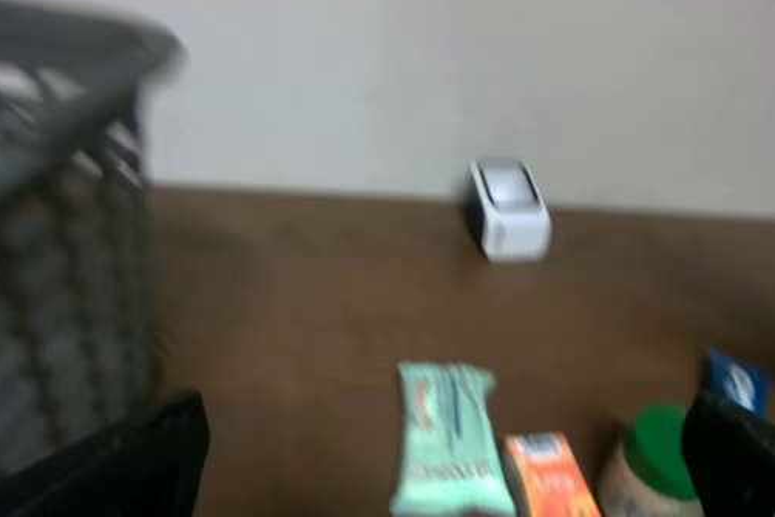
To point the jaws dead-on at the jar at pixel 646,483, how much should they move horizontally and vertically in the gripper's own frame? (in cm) The in-plane displacement from the gripper axis to the jar at pixel 646,483 amounts to 14 cm right and 22 cm down.
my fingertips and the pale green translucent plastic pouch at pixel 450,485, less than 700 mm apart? Yes
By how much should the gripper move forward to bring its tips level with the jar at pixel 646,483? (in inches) I'd say 6 in.
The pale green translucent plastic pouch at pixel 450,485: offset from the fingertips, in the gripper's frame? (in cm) It's 1 cm right, 25 cm down and 18 cm forward in the gripper's frame.
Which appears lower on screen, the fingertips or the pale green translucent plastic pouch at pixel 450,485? In the image, the pale green translucent plastic pouch at pixel 450,485 appears lower than the fingertips.
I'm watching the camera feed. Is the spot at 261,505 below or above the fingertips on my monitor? In the picture, the spot at 261,505 is below the fingertips.
